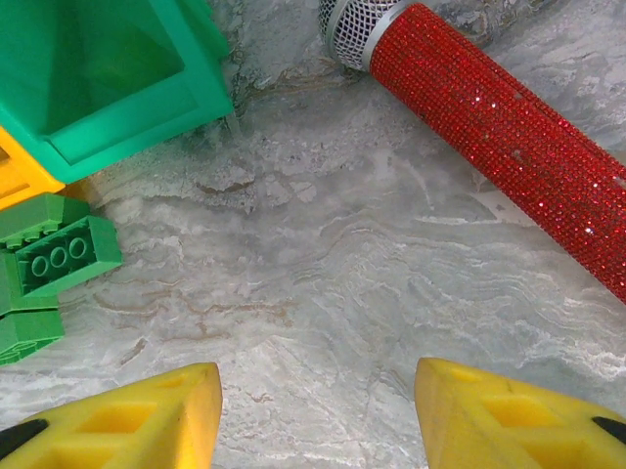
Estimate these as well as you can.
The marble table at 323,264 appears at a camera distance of 21.2 cm.
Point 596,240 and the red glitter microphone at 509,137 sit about 5.3 cm from each other.
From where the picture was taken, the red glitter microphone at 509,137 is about 15.5 cm away.
